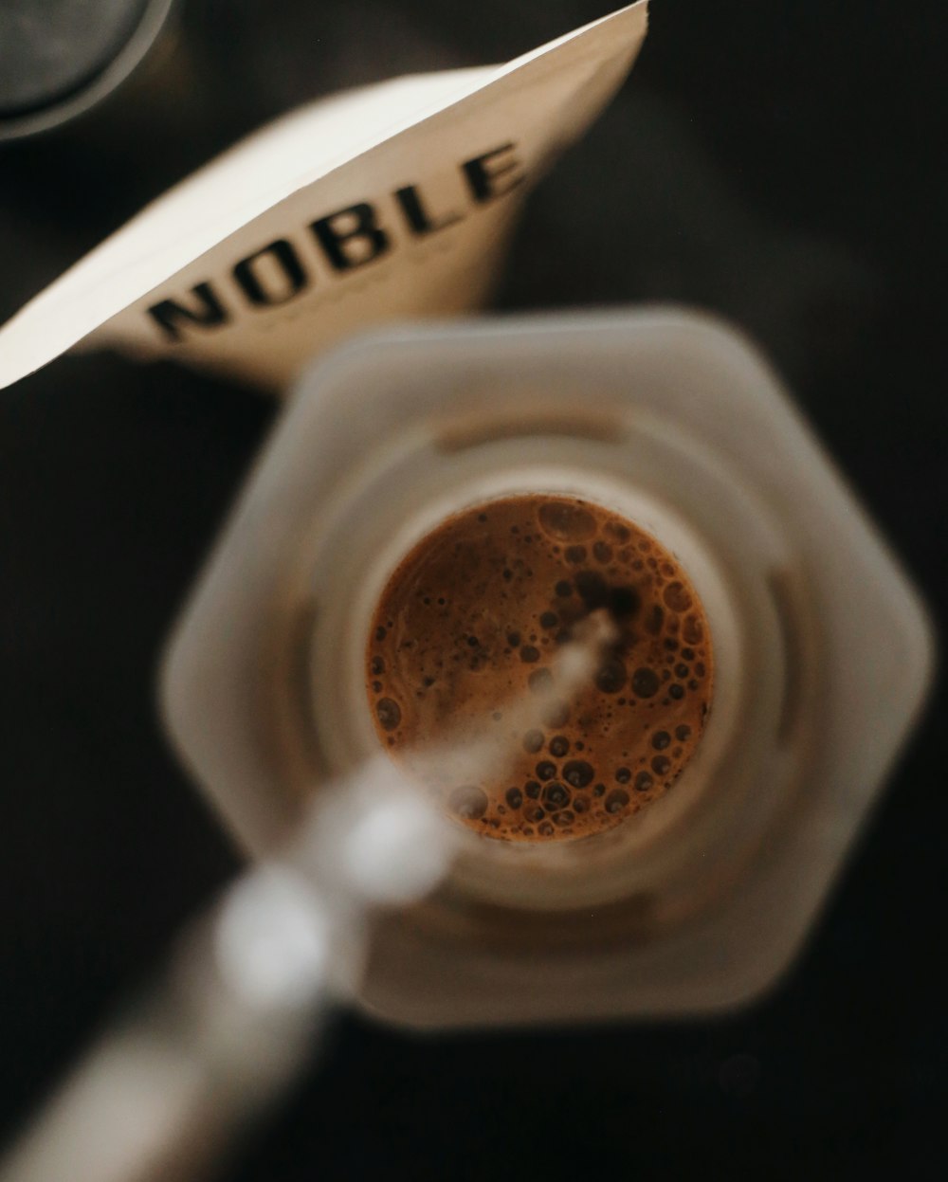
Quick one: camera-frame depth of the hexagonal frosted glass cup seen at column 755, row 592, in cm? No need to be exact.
About 22 centimeters.
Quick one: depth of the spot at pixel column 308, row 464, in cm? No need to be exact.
About 21 centimeters.
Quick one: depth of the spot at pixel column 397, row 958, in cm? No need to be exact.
About 21 centimeters.
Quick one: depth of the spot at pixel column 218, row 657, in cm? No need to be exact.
About 21 centimeters.
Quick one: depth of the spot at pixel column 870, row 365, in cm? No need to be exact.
About 22 centimeters.
